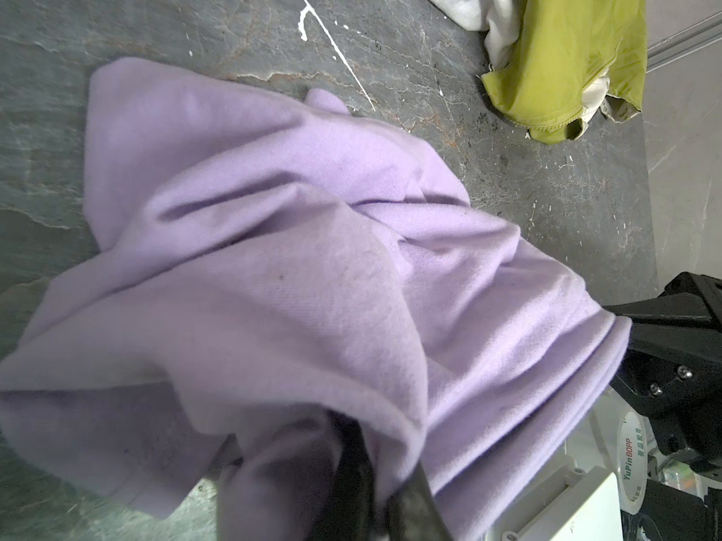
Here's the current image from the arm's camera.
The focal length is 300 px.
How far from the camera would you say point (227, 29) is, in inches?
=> It's about 6.0 in away.
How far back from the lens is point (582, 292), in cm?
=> Around 14.9 cm.
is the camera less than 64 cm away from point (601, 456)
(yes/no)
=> Yes.
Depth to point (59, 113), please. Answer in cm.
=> Approximately 11.9 cm.
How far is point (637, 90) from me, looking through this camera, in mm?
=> About 432 mm from the camera.
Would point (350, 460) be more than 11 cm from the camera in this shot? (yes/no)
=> No.
